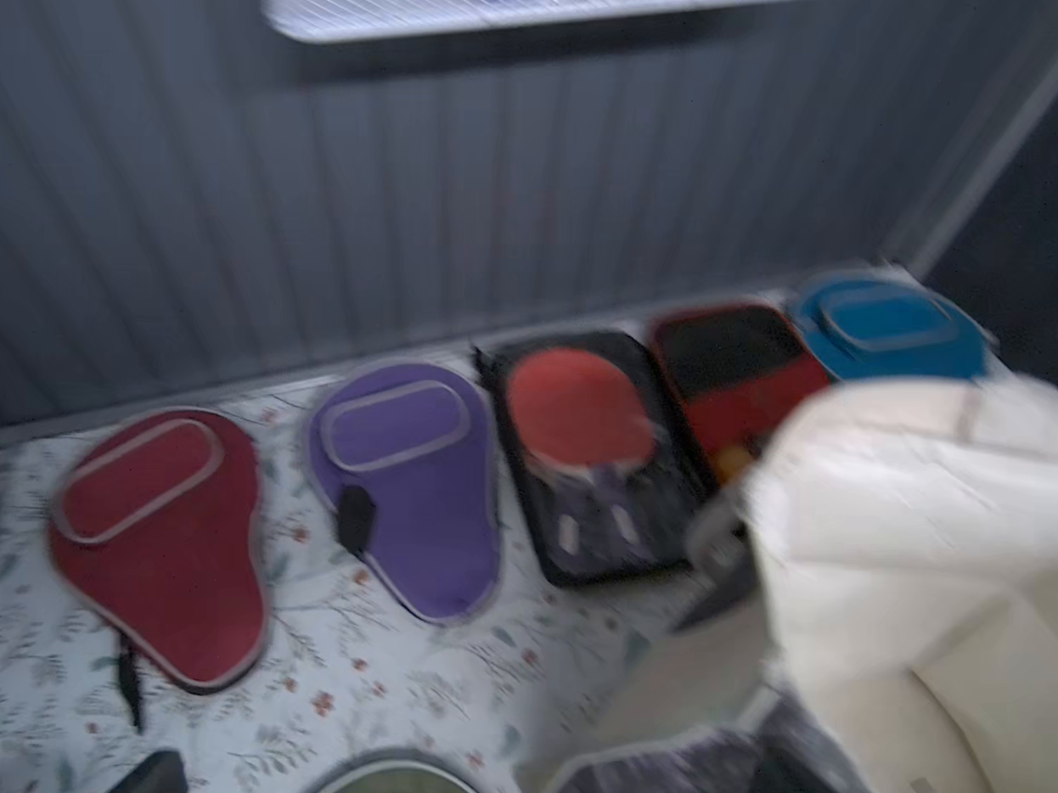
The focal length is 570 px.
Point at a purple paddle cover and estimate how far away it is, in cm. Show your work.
Location: (398, 431)
Opposite edges: (395, 363), (407, 607)
Span in the image = sqrt((407 - 395)^2 + (607 - 363)^2) = 244 px
Actual span ≈ 25.2 cm
Distance from the camera = focal length * actual span / span in the image = 570 * 25.2 / 244 = 58.9 cm
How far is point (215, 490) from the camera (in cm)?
52.7
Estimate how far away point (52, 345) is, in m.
0.586
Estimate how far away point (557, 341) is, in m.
0.638
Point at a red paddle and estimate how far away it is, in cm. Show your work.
Location: (579, 418)
Opposite edges: (548, 349), (645, 559)
Span in the image = sqrt((645 - 548)^2 + (559 - 349)^2) = 231 px
Actual span ≈ 23.9 cm
Distance from the camera = focal length * actual span / span in the image = 570 * 23.9 / 231 = 59.0 cm
